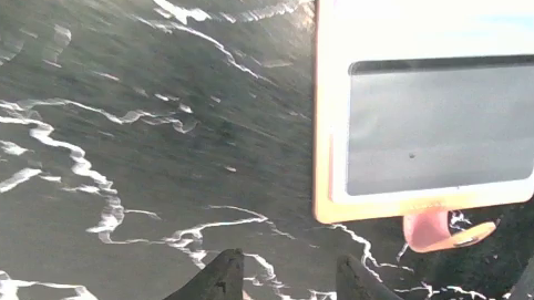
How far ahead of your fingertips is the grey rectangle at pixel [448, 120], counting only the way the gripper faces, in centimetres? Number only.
5.0
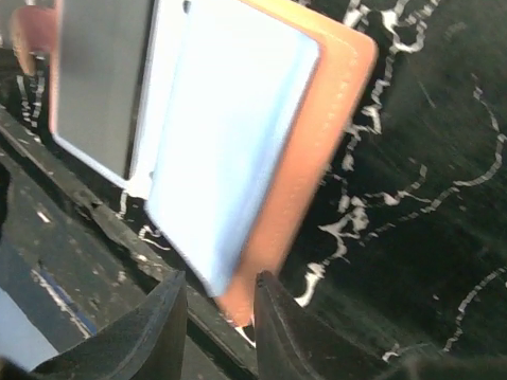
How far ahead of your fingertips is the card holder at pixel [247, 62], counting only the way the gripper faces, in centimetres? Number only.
4.5
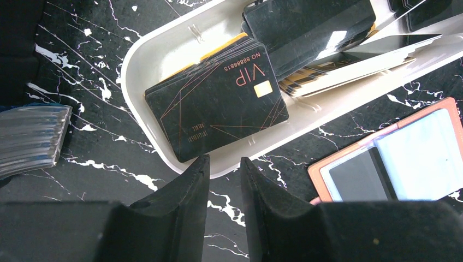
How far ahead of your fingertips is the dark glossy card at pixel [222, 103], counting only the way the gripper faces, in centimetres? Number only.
3.6
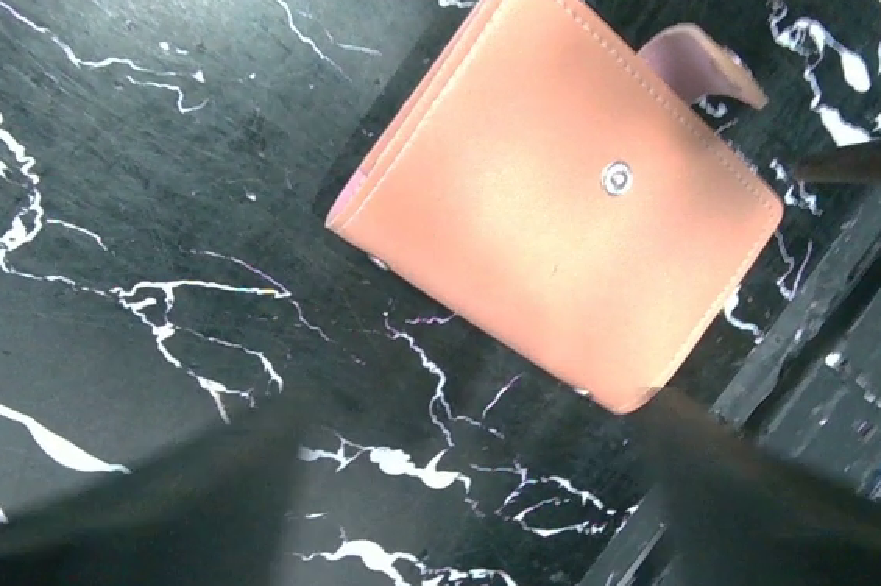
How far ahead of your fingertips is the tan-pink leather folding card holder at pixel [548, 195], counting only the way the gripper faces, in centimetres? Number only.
4.9
